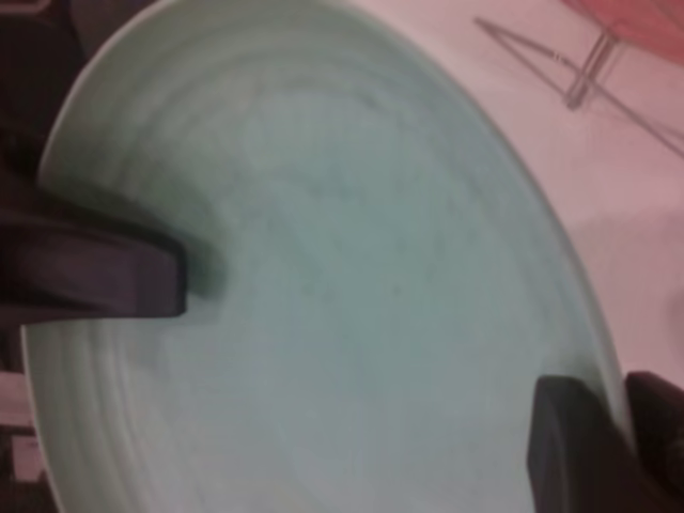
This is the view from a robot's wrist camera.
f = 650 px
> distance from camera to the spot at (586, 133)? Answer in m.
0.356
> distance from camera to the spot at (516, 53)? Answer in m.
0.402
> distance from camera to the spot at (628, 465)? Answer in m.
0.091
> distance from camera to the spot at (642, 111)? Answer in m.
0.336
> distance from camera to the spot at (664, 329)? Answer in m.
0.305
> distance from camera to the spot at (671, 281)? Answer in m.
0.308
